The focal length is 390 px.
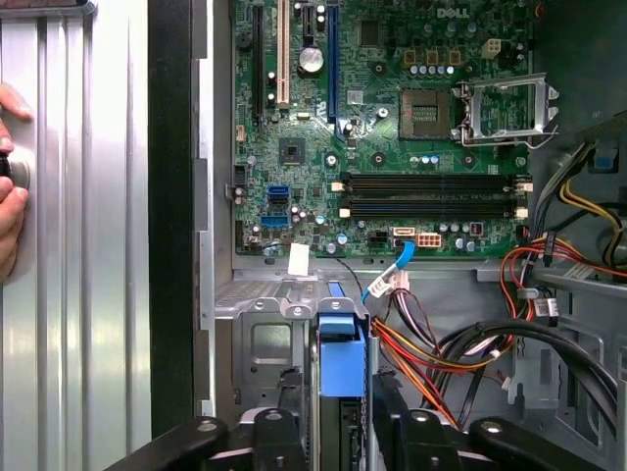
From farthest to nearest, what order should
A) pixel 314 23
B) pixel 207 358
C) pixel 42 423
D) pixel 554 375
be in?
pixel 42 423 > pixel 314 23 > pixel 554 375 > pixel 207 358

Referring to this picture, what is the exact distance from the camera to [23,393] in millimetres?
345

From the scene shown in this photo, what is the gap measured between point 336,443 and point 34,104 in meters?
0.376

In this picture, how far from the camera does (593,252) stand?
33.9 cm

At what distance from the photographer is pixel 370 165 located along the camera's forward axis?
330 millimetres

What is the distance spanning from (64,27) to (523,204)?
0.423 meters

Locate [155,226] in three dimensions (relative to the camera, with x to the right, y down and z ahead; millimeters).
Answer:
(-70, -6, 170)

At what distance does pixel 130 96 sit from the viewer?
344mm

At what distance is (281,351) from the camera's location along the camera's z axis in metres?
0.347

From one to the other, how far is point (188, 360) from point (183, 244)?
0.051m

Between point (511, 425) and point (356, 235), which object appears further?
point (356, 235)

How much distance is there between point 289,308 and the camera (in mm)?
185

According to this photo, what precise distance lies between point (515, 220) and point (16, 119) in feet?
1.471

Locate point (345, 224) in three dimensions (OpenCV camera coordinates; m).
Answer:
(0.027, -0.014, 0.329)

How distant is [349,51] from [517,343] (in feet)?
0.887

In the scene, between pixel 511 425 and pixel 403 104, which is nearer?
pixel 511 425

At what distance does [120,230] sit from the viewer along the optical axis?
0.346 metres

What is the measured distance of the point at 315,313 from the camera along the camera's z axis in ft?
0.622

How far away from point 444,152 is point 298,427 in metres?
0.283

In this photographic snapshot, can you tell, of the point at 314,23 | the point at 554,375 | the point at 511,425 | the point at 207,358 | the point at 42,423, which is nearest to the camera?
the point at 511,425

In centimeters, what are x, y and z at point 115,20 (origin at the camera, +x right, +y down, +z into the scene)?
(-17.7, -19.7, 34.2)

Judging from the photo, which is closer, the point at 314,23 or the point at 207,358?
the point at 207,358

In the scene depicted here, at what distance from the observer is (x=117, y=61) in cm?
34.3
